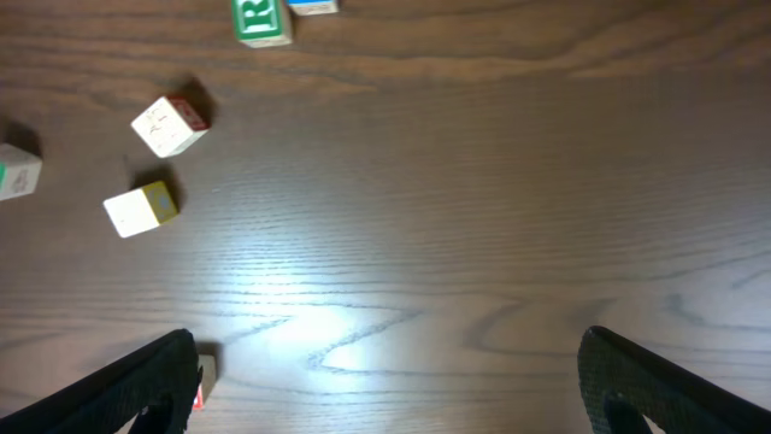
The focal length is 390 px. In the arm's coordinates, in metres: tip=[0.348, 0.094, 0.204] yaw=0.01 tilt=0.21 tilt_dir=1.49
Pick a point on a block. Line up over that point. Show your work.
Block: at (170, 125)
Where the gripper would land: (378, 199)
Gap right in the picture: about -0.139 m
Gap up in the picture: about 0.055 m
Picture right, in the arm's axes = (cos(yaw), sin(yaw)) = (cos(0.01), sin(0.01)) = (1.000, 0.010)
Picture up, in the arm's axes = (-sin(yaw), cos(yaw)) = (-0.010, 1.000)
Move = gap right * picture right + gap up * picture up = -0.139 * (1.000, 0.010) + 0.055 * (-0.010, 1.000) = (-0.140, 0.054) m
Goal = tip + move = (0.348, 0.094) + (-0.140, 0.054) = (0.208, 0.148) m
Distance to move = sqrt((-0.140)^2 + 0.054^2) = 0.150 m
Already lined up (within 0.02 m)? 0.150 >= 0.02, so no
